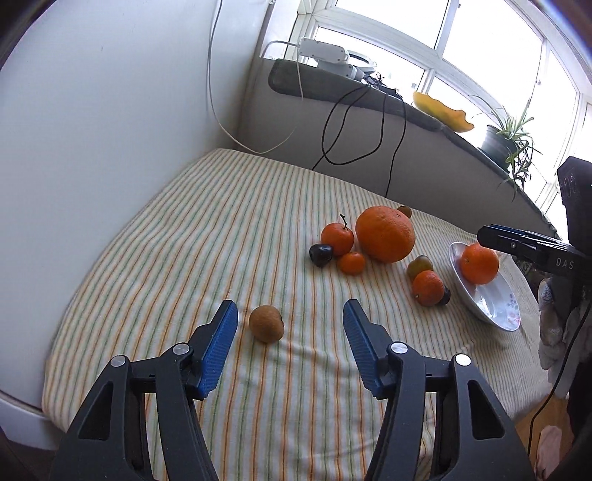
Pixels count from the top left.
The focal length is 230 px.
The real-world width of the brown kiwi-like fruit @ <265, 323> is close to one inch.
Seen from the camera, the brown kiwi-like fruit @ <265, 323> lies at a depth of six inches.
